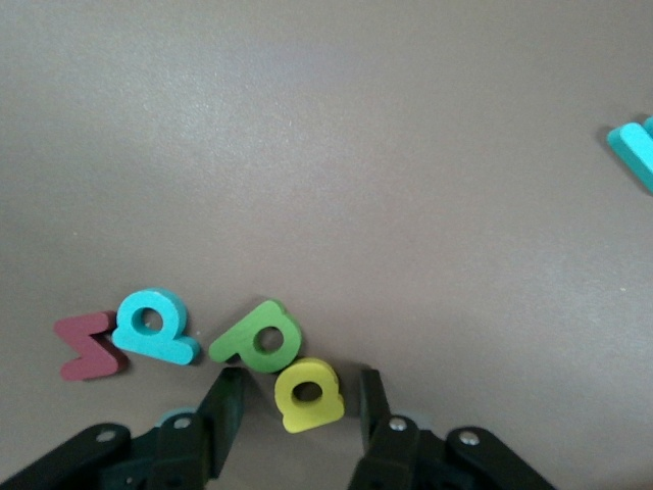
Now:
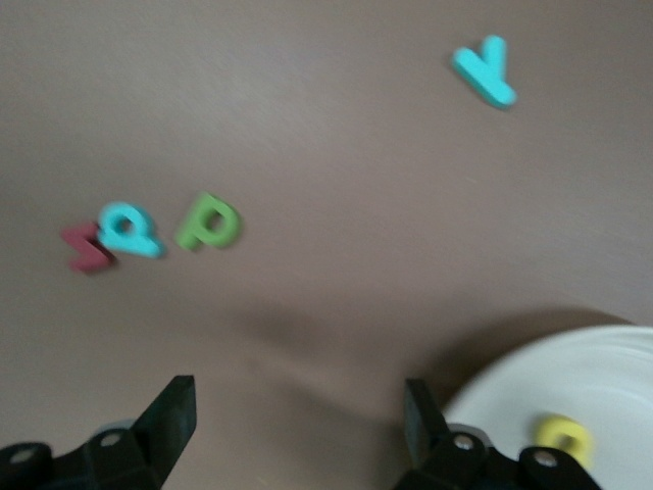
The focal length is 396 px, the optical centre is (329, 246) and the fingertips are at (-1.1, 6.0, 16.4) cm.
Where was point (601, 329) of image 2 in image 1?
out of view
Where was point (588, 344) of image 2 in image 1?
out of view
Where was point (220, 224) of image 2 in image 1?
[275, 341]
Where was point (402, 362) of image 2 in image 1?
out of view
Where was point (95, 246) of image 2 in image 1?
[103, 346]
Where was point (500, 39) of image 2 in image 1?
out of view
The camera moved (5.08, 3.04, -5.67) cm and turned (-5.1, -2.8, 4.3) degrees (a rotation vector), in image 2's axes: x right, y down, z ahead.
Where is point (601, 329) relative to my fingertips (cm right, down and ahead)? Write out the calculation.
Same point in image 1: out of view, so can't triangulate
Depth ≈ 18.9 cm
Right of the camera ≈ 13.2 cm
Down from the camera ≈ 4.0 cm
From the fingertips = (right, down, depth) - fingertips = (13.2, 4.0, 18.9) - (-1.1, 6.0, 16.4) = (14.3, -2.0, 2.5) cm
Between the fingers? no
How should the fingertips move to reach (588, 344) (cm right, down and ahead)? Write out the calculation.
Same point in image 1: out of view, so can't triangulate
Depth ≈ 19.7 cm
Right of the camera ≈ 13.1 cm
Down from the camera ≈ 4.9 cm
From the fingertips = (right, down, depth) - fingertips = (13.1, 4.9, 19.7) - (-1.1, 6.0, 16.4) = (14.2, -1.1, 3.3) cm
Between the fingers? no
